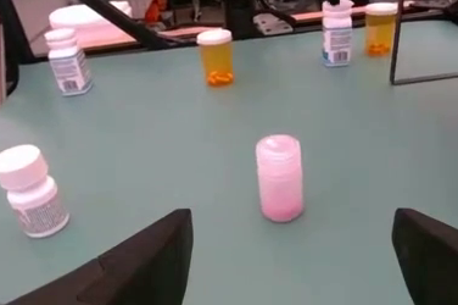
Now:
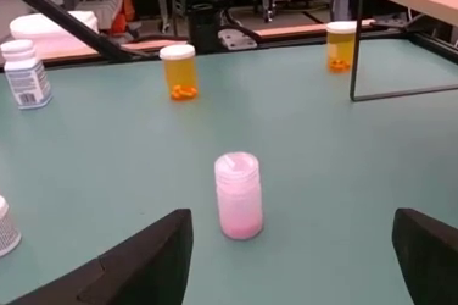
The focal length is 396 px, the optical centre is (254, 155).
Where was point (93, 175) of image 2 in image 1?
[134, 158]
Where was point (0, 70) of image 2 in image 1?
[44, 58]
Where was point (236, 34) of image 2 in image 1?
[271, 19]
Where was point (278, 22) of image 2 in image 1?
[314, 6]
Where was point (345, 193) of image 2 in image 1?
[386, 177]
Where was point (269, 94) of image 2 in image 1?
[306, 78]
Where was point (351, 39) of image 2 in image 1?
[391, 21]
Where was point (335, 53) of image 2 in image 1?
[374, 35]
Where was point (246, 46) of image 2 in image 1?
[282, 31]
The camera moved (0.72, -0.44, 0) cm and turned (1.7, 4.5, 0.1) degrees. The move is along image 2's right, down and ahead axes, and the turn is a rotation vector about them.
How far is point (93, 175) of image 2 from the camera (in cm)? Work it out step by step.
In image 1: (134, 158)
Lens distortion: small
Without the rotation = (134, 158) rotated by (-1.7, -4.5, -0.1) degrees = (99, 170)
Shift in x = 99 - 93 = 6 px, too small to triangulate
Depth: about 38.8 cm
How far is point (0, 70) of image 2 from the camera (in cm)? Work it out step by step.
In image 1: (44, 58)
Lens distortion: small
Without the rotation = (44, 58) rotated by (-1.7, -4.5, -0.1) degrees = (4, 67)
Shift in x = 4 - 0 = 4 px, too small to triangulate
Depth: about 63.0 cm
